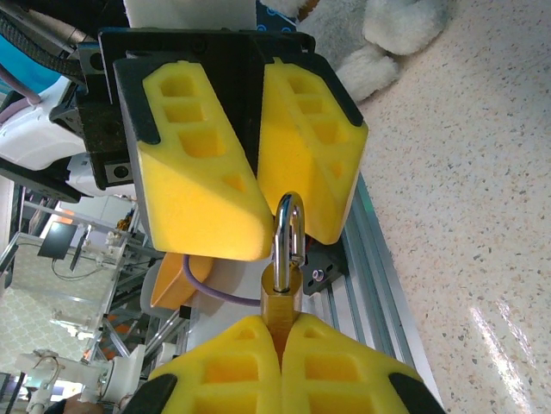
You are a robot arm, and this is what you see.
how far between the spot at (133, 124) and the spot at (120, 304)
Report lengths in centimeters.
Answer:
372.9 cm
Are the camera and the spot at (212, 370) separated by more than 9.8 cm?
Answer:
No
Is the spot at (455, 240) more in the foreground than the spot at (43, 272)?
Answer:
Yes
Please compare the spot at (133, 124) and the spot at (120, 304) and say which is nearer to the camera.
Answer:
The spot at (133, 124)
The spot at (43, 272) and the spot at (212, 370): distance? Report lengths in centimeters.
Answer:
377.9 cm
